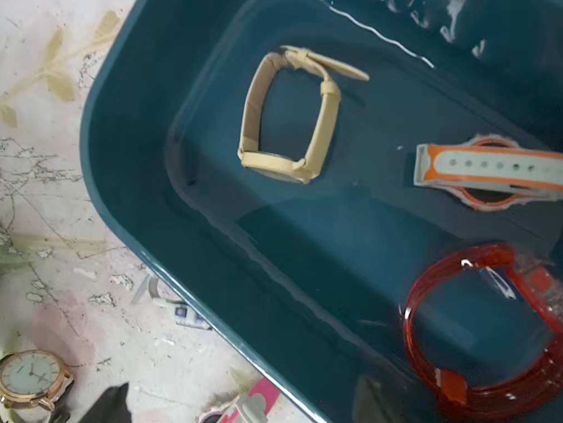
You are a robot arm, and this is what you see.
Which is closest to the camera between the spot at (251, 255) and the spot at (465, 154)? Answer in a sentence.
Comparing the spot at (251, 255) with the spot at (465, 154), the nearer to the camera is the spot at (465, 154).
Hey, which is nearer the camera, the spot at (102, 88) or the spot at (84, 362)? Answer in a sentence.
Between the spot at (102, 88) and the spot at (84, 362), the one that comes first in depth is the spot at (102, 88).
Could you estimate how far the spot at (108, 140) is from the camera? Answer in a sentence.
Looking through the camera, the spot at (108, 140) is about 17.5 cm away.
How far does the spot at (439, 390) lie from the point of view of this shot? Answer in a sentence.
In camera coordinates, the spot at (439, 390) has a depth of 18.4 cm.
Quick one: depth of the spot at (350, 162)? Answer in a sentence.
From the lens, the spot at (350, 162) is about 20.6 cm away.
